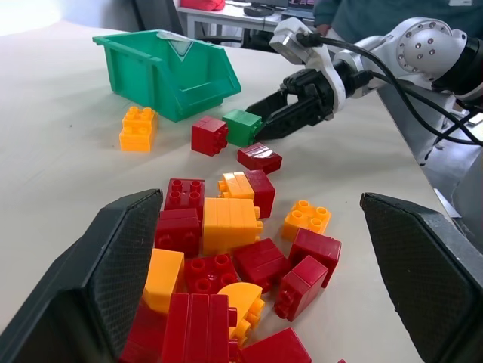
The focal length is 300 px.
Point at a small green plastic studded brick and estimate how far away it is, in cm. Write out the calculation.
Pixel: (244, 124)
Endpoints: (234, 144), (245, 112)
Apparent size = √((245 − 234)² + (144 − 112)²) = 34 px
True size ≈ 4.0 cm
Distance = focal length × true size / apparent size = 300 × 4.0 / 34 = 35.3 cm
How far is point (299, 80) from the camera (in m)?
0.346
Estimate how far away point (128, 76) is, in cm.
41.4
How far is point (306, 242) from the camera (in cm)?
21.3
